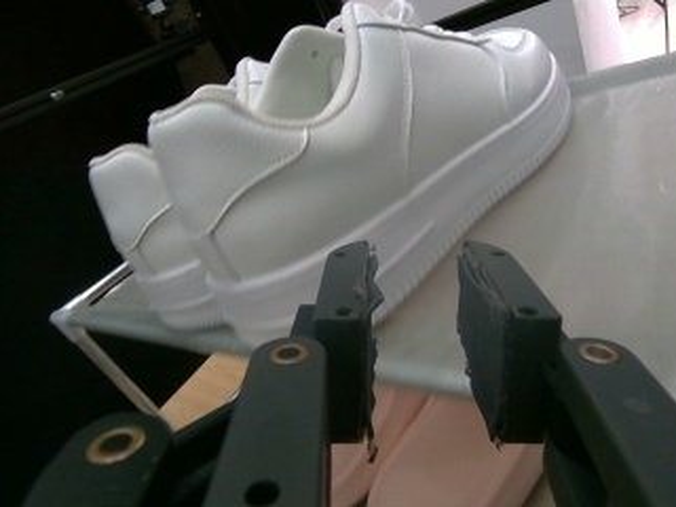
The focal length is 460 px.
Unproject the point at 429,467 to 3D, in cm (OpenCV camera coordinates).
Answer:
(5.9, 13.8, 29.1)

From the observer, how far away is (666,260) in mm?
153

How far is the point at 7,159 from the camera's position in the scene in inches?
42.00

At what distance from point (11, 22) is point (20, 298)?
618 millimetres

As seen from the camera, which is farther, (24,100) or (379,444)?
(24,100)

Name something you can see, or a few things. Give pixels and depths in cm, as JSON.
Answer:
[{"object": "top shelf", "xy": [670, 212], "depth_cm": 16.9}]

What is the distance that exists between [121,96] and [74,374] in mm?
721

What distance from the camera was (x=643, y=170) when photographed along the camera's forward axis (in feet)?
0.645

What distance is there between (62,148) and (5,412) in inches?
24.46

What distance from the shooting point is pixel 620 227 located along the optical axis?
17.7 centimetres

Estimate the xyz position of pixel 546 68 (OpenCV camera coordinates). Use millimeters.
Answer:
(116, -103, 245)

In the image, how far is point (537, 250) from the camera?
19.2cm

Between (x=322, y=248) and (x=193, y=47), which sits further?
(x=193, y=47)

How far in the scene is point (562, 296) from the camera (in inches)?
6.51

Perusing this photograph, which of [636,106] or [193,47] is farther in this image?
[193,47]

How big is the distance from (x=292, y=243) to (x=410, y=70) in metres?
0.090

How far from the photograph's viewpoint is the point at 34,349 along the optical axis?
114.0cm

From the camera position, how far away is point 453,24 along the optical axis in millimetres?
989
